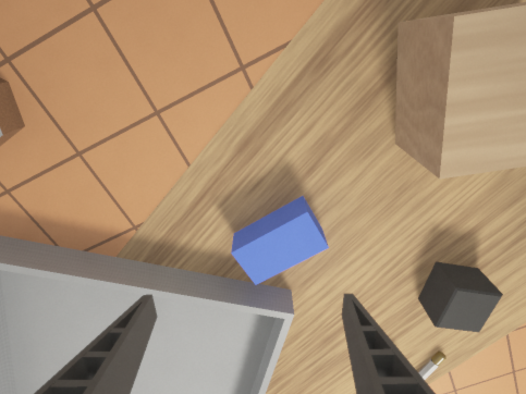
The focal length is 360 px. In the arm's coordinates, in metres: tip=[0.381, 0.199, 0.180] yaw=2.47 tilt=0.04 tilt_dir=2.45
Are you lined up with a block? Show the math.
Block: pixel (279, 241)
Going straight down, the gripper lands at: (254, 180)
Gap right in the picture ≈ 0.014 m
Gap up in the picture ≈ -0.029 m
Picture right, in the arm's axes = (cos(yaw), sin(yaw)) = (cos(2.47), sin(2.47)) = (-0.783, 0.622)
Picture up, in the arm's axes = (-sin(yaw), cos(yaw)) = (-0.622, -0.783)
Move = gap right × picture right + gap up × picture up = 0.014 × (-0.783, 0.622) + (-0.029) × (-0.622, -0.783) = (0.007, 0.031) m
Goal = tip + move = (0.381, 0.199) + (0.007, 0.031) = (0.388, 0.230) m
Length of the move = √(0.007² + 0.031²) = 0.032 m
Lined up (within 0.02 m)? 0.032 ≥ 0.02, so no
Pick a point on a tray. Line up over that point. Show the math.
Tray: pixel (178, 374)
Going straight down, the gripper lands at: (254, 180)
Gap right in the picture ≈ -0.069 m
Gap up in the picture ≈ -0.164 m
Picture right, in the arm's axes = (cos(yaw), sin(yaw)) = (cos(2.47), sin(2.47)) = (-0.783, 0.622)
Picture up, in the arm's axes = (-sin(yaw), cos(yaw)) = (-0.622, -0.783)
Move = gap right × picture right + gap up × picture up = -0.069 × (-0.783, 0.622) + (-0.164) × (-0.622, -0.783) = (0.156, 0.085) m
Goal = tip + move = (0.381, 0.199) + (0.156, 0.085) = (0.537, 0.284) m
Length of the move = √(0.156² + 0.085²) = 0.178 m
Already lined up (within 0.02 m)? 0.178 ≥ 0.02, so no
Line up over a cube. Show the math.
Cube: pixel (502, 83)
Going straight down, the gripper lands at: (254, 180)
Gap right in the picture ≈ 0.099 m
Gap up in the picture ≈ 0.060 m
Picture right, in the arm's axes = (cos(yaw), sin(yaw)) = (cos(2.47), sin(2.47)) = (-0.783, 0.622)
Picture up, in the arm's axes = (-sin(yaw), cos(yaw)) = (-0.622, -0.783)
Move = gap right × picture right + gap up × picture up = 0.099 × (-0.783, 0.622) + 0.060 × (-0.622, -0.783) = (-0.115, 0.015) m
Goal = tip + move = (0.381, 0.199) + (-0.115, 0.015) = (0.266, 0.214) m
Length of the move = √((-0.115)² + 0.015²) = 0.116 m
Already lined up (within 0.02 m)? 0.116 ≥ 0.02, so no
